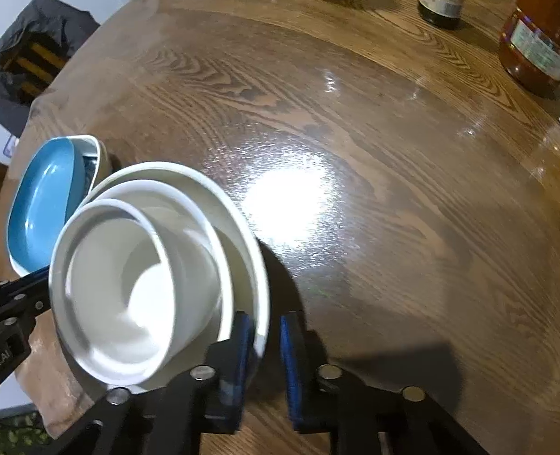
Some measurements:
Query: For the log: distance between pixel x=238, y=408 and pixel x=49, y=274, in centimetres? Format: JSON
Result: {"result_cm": 11.9}
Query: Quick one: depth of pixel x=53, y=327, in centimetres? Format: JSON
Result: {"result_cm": 19.0}
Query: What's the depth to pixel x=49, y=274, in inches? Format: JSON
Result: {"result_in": 4.2}
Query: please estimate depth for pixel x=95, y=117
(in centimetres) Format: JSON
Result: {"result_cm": 23.6}
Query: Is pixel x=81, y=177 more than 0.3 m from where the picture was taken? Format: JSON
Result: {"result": false}
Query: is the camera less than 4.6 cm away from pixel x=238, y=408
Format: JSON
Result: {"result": false}
